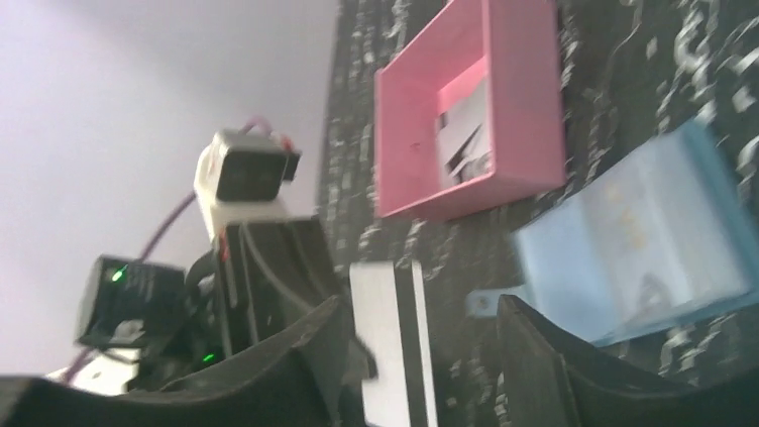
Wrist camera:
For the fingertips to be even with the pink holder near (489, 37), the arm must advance twenty-one centimetres.
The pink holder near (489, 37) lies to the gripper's right.
